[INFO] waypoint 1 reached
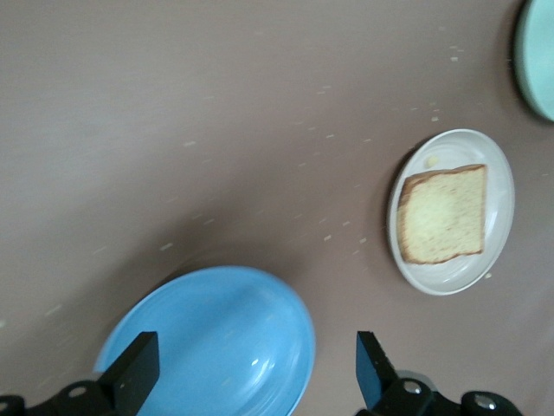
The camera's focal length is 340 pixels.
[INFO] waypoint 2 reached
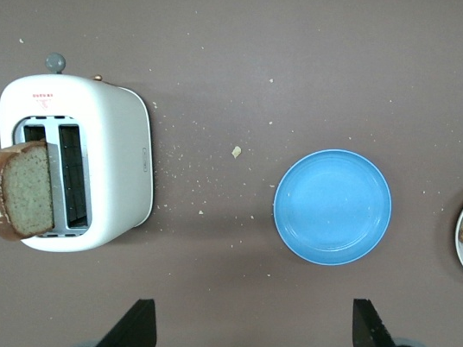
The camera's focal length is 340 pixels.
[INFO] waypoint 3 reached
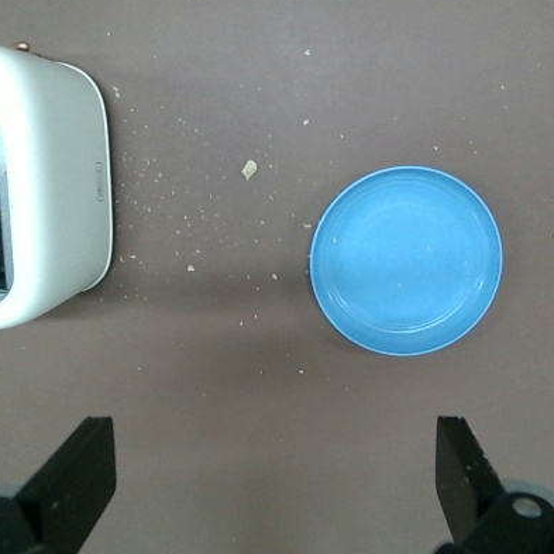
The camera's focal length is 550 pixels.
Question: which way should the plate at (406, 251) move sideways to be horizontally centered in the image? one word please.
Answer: Left

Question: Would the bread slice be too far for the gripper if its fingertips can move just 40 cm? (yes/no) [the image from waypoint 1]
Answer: No

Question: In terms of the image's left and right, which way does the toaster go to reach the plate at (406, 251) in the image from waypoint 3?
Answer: Right

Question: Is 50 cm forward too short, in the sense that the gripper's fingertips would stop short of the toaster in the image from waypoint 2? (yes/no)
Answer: No

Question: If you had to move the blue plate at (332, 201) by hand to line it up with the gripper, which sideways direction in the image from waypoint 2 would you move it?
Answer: Left

